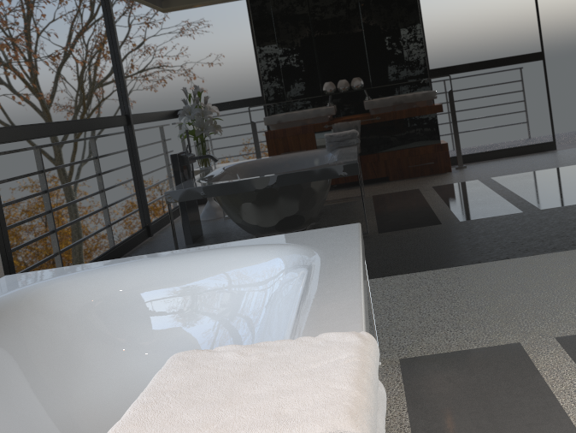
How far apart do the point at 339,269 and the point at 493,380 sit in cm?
74

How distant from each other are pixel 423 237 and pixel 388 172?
1.25ft

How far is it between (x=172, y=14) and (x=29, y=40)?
0.75 meters

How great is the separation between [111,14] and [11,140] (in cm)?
84

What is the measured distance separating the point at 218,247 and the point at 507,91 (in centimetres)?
185

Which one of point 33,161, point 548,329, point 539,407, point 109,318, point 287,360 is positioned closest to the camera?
point 287,360

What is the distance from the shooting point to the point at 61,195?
402cm

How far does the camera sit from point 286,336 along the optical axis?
1626 millimetres

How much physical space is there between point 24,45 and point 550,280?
2.83 m

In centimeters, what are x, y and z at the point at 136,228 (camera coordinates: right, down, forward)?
(-79, 6, 401)

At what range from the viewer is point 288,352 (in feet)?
3.45

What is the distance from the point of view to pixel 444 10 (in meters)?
3.69

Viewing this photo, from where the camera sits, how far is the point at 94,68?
12.8ft

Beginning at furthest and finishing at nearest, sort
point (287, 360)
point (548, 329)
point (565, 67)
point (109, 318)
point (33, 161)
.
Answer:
point (33, 161)
point (565, 67)
point (548, 329)
point (109, 318)
point (287, 360)

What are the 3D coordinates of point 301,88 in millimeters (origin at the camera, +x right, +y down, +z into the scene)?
(67, -648, 3816)

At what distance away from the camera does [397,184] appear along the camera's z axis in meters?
3.85

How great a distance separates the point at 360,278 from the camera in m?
1.91

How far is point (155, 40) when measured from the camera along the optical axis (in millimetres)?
3840

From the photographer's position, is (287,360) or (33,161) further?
(33,161)

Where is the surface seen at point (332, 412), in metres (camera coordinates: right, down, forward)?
(0.05, 0.21, 0.83)

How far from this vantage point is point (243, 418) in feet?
2.83

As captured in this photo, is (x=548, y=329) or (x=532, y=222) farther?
(x=532, y=222)

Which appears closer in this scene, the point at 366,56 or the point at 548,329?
the point at 548,329
